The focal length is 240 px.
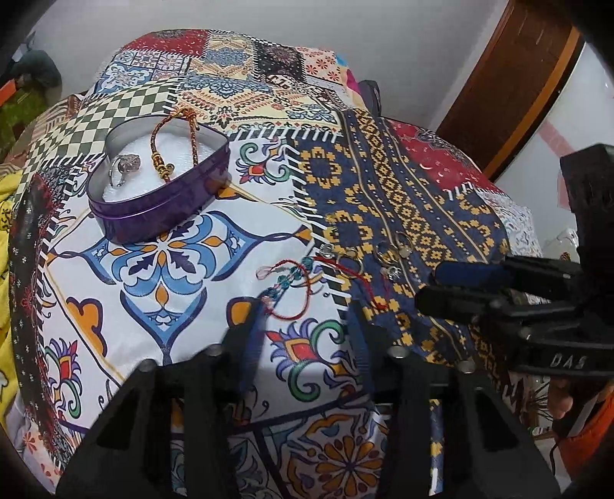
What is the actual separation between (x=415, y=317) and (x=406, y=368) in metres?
0.09

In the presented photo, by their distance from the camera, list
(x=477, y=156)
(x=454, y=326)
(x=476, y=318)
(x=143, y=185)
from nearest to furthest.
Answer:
1. (x=476, y=318)
2. (x=143, y=185)
3. (x=454, y=326)
4. (x=477, y=156)

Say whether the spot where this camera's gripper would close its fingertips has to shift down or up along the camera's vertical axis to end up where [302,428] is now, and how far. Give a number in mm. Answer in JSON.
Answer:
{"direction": "down", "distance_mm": 47}

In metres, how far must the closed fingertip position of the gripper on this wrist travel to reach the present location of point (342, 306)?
0.02

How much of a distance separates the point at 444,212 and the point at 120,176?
266 millimetres

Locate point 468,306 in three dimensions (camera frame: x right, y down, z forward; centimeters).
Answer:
(8.3, 3.1, 9.9)

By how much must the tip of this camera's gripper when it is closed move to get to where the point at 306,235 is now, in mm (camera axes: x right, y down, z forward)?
(-1, -43, 26)

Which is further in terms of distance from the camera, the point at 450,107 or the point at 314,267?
the point at 450,107

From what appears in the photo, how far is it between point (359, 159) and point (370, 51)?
1.56 m

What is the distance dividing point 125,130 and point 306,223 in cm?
16.2

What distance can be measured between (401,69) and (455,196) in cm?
174.5

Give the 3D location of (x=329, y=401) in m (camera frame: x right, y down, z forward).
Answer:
(0.011, 0.076, 0.098)

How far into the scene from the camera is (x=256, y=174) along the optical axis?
18.0cm

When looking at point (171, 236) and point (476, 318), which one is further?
point (171, 236)

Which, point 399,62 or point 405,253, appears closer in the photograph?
point 405,253

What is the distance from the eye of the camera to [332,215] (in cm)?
17.3

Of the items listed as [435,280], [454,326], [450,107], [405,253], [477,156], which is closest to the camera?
[454,326]

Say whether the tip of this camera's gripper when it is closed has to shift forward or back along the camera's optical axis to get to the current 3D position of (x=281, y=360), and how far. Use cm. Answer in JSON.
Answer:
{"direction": "back", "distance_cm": 2.4}

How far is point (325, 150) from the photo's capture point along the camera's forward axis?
0.20 metres

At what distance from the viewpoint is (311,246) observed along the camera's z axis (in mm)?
153

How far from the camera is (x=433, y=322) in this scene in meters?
0.14

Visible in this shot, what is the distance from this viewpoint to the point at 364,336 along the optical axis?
90mm

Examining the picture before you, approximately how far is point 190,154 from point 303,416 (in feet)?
0.55

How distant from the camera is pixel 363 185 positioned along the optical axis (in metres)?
0.21

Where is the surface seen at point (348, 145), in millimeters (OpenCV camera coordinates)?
(41, -103, 221)

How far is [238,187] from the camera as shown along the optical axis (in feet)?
0.55

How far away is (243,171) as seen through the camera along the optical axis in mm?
176
